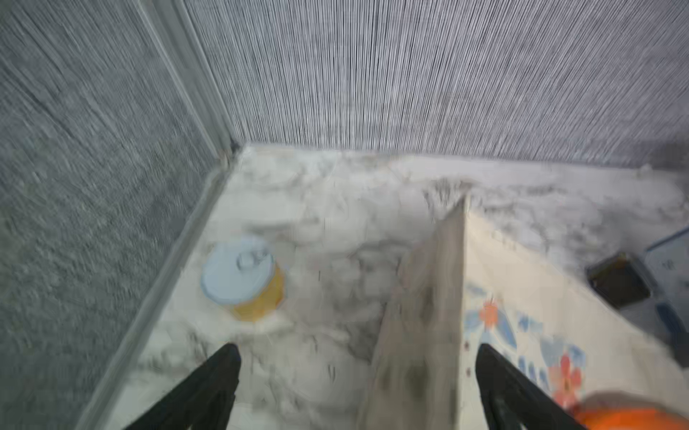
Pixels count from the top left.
Please say if the yellow-sided can at (x=242, y=279) is on the left or right of the tool.
a. right b. left
b
How far forward, along the gripper's axis, is the yellow-sided can at (x=242, y=279) from the tips of the jaws?
a. 70 mm b. 127 mm
b
